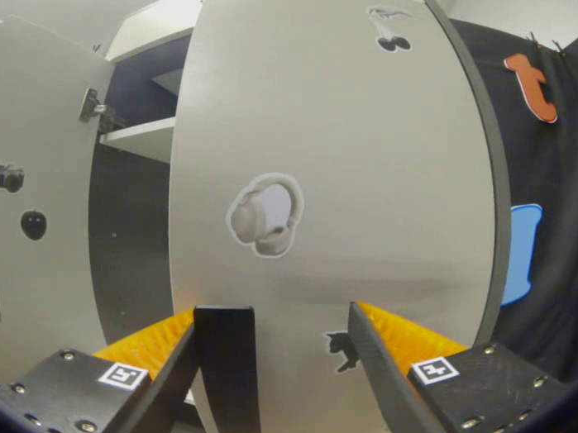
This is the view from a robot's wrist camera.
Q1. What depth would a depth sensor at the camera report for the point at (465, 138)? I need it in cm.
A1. around 18 cm

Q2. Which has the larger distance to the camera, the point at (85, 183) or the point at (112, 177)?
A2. the point at (112, 177)

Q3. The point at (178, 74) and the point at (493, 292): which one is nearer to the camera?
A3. the point at (493, 292)

